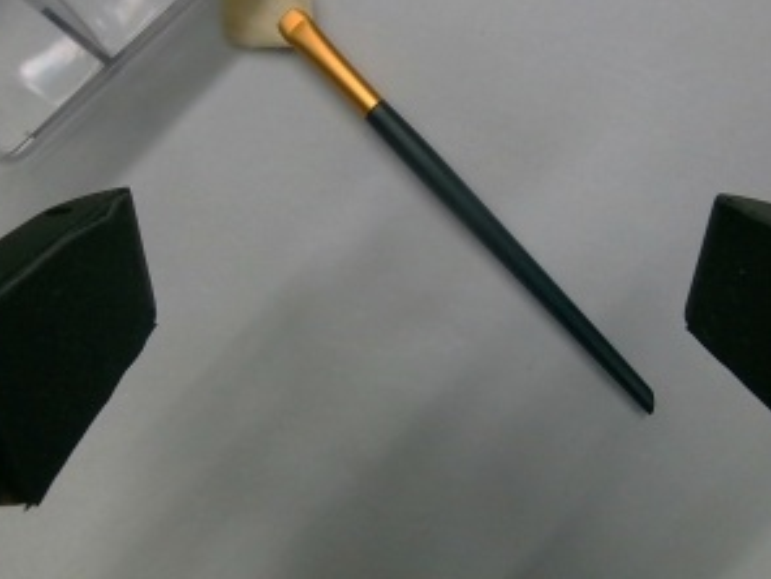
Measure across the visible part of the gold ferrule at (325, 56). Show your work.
Actual span ≈ 3.5 cm
Edge pixels: (284, 14), (374, 105)
Span in the image = √((374 − 284)² + (105 − 14)²) = 128 px
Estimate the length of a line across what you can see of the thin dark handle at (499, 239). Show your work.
Actual span ≈ 10.8 cm
Edge pixels: (375, 110), (653, 399)
Span in the image = √((653 − 375)² + (399 − 110)²) = 401 px
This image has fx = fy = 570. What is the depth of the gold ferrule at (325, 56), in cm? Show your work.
Depth = focal length × actual span ÷ span in the image = 570 × 3.5 ÷ 128 = 15.6 cm
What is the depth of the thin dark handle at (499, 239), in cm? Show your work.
Depth = focal length × actual span ÷ span in the image = 570 × 10.8 ÷ 401 = 15.4 cm
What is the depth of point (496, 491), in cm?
15.1
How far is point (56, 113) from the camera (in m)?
0.158
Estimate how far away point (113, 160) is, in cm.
15.9
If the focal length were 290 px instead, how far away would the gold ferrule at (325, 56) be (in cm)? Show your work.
Depth = focal length × actual span ÷ span in the image = 290 × 3.5 ÷ 128 = 7.9 cm
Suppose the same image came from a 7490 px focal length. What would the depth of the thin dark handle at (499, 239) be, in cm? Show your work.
Depth = focal length × actual span ÷ span in the image = 7490 × 10.8 ÷ 401 = 201.7 cm
